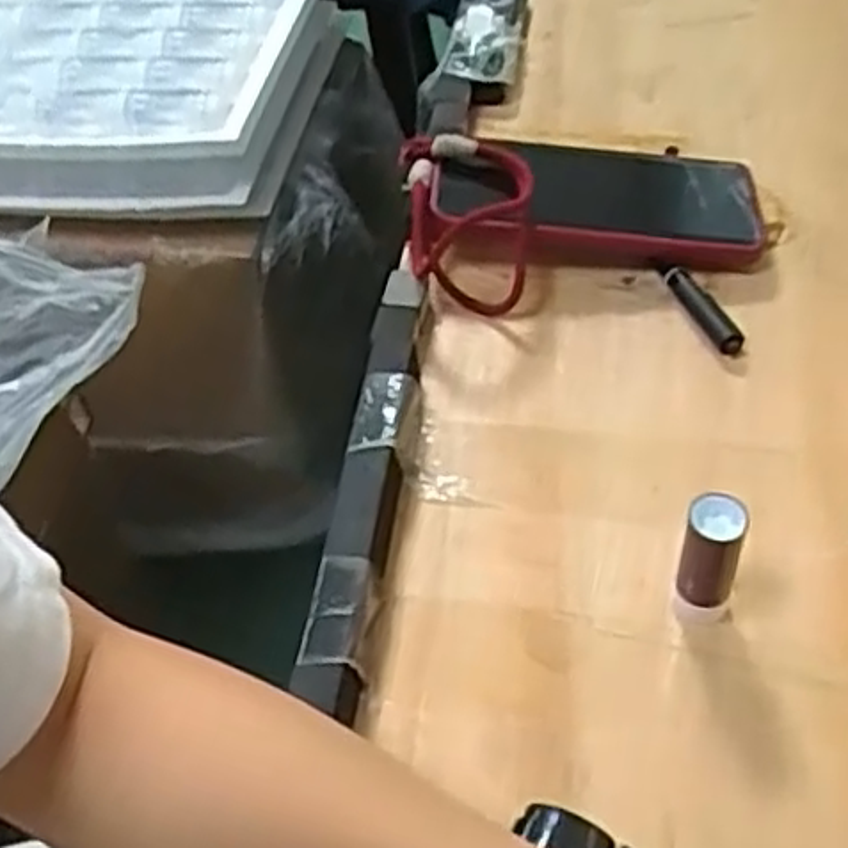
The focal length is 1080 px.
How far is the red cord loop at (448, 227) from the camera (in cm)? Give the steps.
Edge pixels: (467, 135), (467, 310)
Actual size ≈ 8.7 cm
Size in the image = 310 - 135 = 175 px
Depth = focal length * actual size / size in the image = 1080 * 8.7 / 175 = 53.7 cm
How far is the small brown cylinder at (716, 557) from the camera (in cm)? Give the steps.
Edge pixels: (721, 491), (697, 622)
Actual size ≈ 4.9 cm
Size in the image = sqrt((721 - 697)^2 + (622 - 491)^2) = 133 px
Depth = focal length * actual size / size in the image = 1080 * 4.9 / 133 = 39.8 cm
